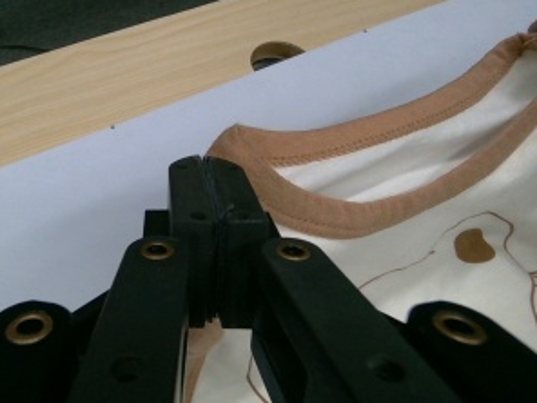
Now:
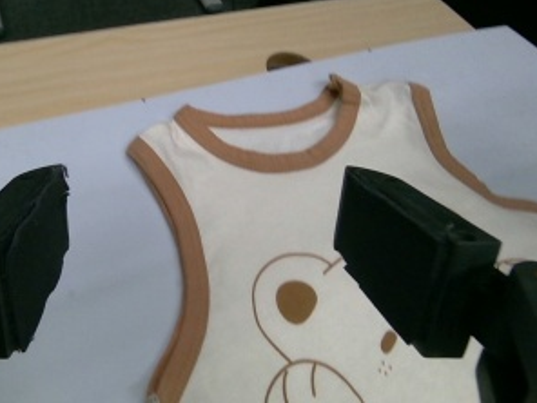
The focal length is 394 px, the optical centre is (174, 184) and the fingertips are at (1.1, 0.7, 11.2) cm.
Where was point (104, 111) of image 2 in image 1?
[69, 147]
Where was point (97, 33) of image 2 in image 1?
[65, 49]
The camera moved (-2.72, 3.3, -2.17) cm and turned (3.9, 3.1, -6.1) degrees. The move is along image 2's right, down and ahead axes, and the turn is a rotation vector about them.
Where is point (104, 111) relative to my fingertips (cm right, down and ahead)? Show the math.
Same point in image 1: (69, 147)
Lens distortion: small
Without the rotation = (69, 147) rotated by (-3.9, -3.1, 6.1) degrees = (50, 161)
Parallax in x = 50 - 104 = -54 px
Pixels from centre = 50 - 174 = -124 px
Depth = (focal length × move right - pixels from centre × move ahead) / parallax = (394 × (-2.72) - (-124) × (-2.17)) / (-54) = (-1071.68 - 269.08) / (-54) = -1340.76 / (-54) = 24.8 cm
Right of the camera = (x - centre x) × depth / focal length = (104 - 174) × 24.8 / 394 = -4.4 cm
Down from the camera = (y - centre y) × depth / focal length = (111 - 184) × 24.8 / 394 = -4.6 cm
Offset = (right, down, depth) - fingertips = (-4.4, -4.6, 24.8) - (1.1, 0.7, 11.2) = (-5.5, -5.3, 13.6) cm
If I closed now, would that point be between the fingertips? no
